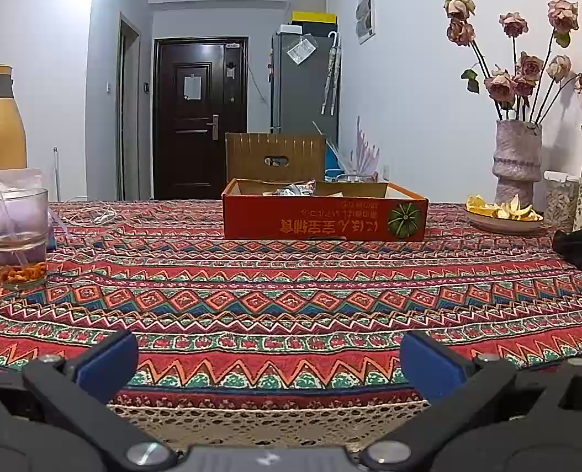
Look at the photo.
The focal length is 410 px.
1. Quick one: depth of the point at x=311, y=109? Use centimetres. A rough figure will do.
Somewhere near 330 cm.
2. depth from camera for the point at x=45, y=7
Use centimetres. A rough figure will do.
Depth: 237 cm.
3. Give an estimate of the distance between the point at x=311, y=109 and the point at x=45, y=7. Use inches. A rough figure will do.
Looks like 92 in.
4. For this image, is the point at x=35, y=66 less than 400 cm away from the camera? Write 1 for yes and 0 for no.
1
